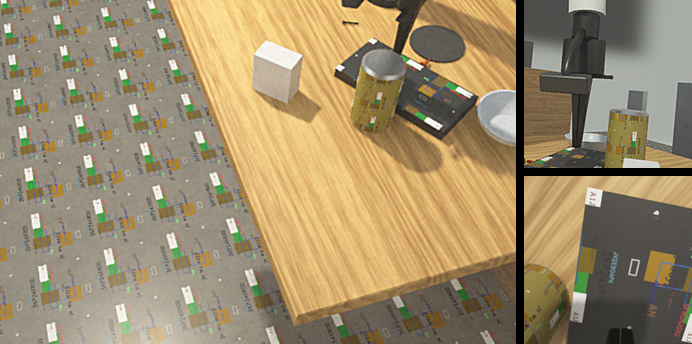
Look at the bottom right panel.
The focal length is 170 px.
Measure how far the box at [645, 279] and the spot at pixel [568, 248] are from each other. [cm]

7.1 cm.

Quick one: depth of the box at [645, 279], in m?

0.133 m.

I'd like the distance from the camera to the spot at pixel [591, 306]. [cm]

14.7 cm.

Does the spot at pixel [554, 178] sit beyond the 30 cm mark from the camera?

No.

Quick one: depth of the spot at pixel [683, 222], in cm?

11.5 cm.

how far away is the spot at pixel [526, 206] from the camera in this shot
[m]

0.145 m.

